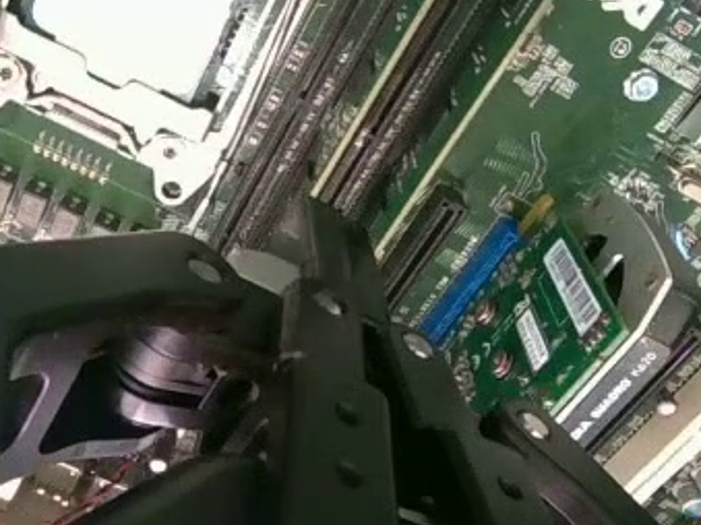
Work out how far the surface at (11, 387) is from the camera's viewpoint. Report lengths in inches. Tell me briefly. The surface at (11, 387) has a depth from the camera of 3.1 in.
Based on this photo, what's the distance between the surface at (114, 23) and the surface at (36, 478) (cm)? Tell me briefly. From the surface at (114, 23) to the surface at (36, 478) it is 15.0 cm.
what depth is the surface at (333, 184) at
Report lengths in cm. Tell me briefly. Looking through the camera, the surface at (333, 184) is about 22.3 cm away.
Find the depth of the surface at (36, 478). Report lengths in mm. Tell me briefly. The distance from the camera to the surface at (36, 478) is 257 mm.
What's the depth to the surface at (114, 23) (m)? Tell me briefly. The camera sees the surface at (114, 23) at a depth of 0.196 m.
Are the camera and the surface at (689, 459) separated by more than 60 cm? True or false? false
